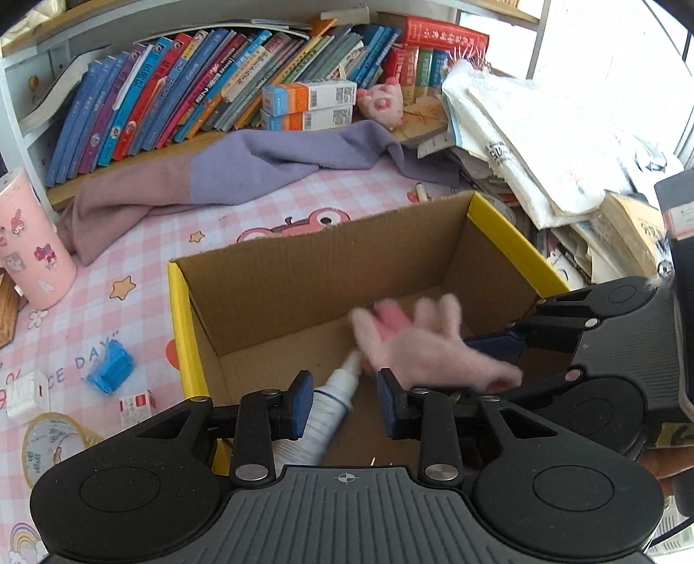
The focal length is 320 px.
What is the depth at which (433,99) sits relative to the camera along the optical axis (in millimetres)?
522

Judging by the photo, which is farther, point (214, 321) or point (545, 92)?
point (545, 92)

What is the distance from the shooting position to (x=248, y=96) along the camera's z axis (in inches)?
17.47

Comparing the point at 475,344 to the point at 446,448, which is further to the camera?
the point at 475,344

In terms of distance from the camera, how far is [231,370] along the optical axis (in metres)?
0.26

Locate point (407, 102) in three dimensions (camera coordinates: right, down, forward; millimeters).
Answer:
(113, -382, 536)

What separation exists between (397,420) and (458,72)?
1.613ft

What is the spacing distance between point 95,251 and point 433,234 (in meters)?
0.40

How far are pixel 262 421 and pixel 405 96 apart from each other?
0.65 metres

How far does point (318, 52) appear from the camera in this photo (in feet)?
1.39

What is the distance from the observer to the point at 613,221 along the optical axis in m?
0.34

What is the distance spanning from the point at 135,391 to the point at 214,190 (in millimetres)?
269

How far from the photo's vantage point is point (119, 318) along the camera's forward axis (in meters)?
0.28

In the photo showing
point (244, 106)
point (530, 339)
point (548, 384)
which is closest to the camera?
point (548, 384)

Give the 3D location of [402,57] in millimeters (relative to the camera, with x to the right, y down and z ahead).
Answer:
(101, -448, 472)

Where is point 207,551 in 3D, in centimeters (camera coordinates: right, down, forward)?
(-2.3, 4.1, 3.7)

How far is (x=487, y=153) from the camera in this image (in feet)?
1.21

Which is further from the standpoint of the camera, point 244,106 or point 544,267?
point 244,106

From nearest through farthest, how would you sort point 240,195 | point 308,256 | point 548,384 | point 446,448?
point 446,448, point 548,384, point 308,256, point 240,195

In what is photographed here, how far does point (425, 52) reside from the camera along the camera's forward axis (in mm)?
507

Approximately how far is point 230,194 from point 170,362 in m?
0.24

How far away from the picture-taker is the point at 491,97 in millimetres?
413

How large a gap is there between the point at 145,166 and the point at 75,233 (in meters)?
0.14
